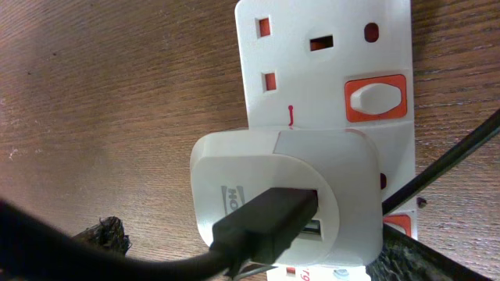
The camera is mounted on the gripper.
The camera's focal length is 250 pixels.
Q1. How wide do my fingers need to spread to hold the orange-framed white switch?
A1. 2.1 centimeters

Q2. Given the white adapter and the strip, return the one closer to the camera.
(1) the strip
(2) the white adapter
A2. 2

